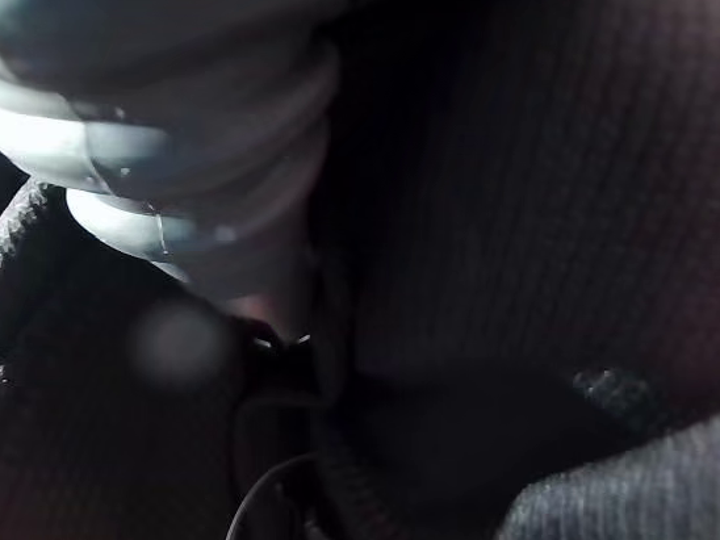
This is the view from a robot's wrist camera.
Q: please estimate depth for point [670, 124]
Measure in mm. Leave out the unit.
A: 56
Q: How far apart, point to point, are point [670, 124] and point [238, 289] in mm? Leave out the unit.
A: 65
Q: Is it more than 70 mm from the camera to point [605, 492]? Answer yes or no.
A: no
Q: How far is point [691, 34] from where the picture was taken in mm? Leave out the unit.
A: 55
Q: I want to know how far point [662, 266] is from the camera. Measure in mm. Leave out the unit.
A: 60
Q: what is distance of point [125, 438] to the camera
Measure in mm. Leave out the unit.
A: 65
Q: So how far away from us is point [238, 289] in this picture in mm? Leave out the unit.
A: 63
Q: Report the depth value at point [196, 197]. Measure in mm. Leave out the unit.
A: 48
